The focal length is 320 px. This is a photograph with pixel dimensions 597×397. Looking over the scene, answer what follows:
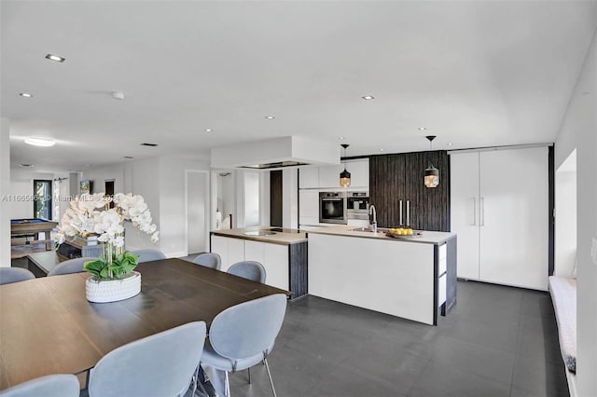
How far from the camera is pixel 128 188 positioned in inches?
329

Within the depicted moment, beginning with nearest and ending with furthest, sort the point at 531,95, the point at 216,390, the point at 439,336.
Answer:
the point at 216,390 → the point at 531,95 → the point at 439,336

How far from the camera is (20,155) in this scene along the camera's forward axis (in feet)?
21.5

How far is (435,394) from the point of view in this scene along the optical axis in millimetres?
2234

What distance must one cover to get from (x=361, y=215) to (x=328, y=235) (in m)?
2.23

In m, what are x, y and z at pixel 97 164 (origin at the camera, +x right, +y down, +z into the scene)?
(-5.52, -0.93, 8.71)

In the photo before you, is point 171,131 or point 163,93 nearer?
point 163,93

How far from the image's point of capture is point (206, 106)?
116 inches

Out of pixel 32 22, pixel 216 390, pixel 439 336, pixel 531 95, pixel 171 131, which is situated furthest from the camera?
pixel 171 131

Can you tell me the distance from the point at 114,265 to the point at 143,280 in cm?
42

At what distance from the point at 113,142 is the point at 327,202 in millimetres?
3996

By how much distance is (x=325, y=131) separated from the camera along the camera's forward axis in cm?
404

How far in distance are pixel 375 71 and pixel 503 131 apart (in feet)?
9.08

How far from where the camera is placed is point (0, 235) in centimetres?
340

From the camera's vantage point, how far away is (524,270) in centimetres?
482

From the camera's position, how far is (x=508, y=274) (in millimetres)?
4953

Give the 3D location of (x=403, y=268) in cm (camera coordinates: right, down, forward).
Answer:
(120, 81, 363)

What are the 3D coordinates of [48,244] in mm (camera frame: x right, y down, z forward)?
(-5767, 1067, 7332)

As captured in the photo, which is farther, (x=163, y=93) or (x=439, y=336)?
(x=439, y=336)

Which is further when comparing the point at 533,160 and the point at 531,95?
the point at 533,160

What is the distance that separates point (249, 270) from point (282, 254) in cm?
157

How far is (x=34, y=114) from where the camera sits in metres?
3.22

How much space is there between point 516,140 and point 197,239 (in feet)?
22.4
